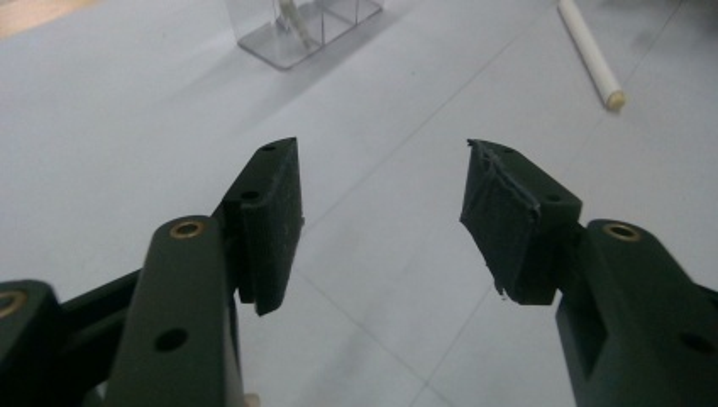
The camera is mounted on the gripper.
(1) Hey, which is nearer the camera, point [90, 153] or point [476, 66]?
Solution: point [90, 153]
(2) Can you estimate how far point [693, 239] is from point [476, 66] in centimeters? A rough figure will do.
Solution: 18
(3) What is the true 3D distance from point [90, 153] to point [263, 77] in centimeters? A rough figure will do.
Solution: 12
(4) Could you tell me how far apart point [219, 129] and point [324, 200] really are in centimeters? A rough figure will do.
Solution: 9
(5) Can you tell me whether point [263, 77] or point [693, 239] is closer to the camera?
Solution: point [693, 239]
(6) Say the depth of point [219, 129]. [centimeters] A rough figure will do.
Solution: 24
(7) So how far away from us is point [324, 200] in this picture in centimeters? A rough figure will do.
Solution: 21
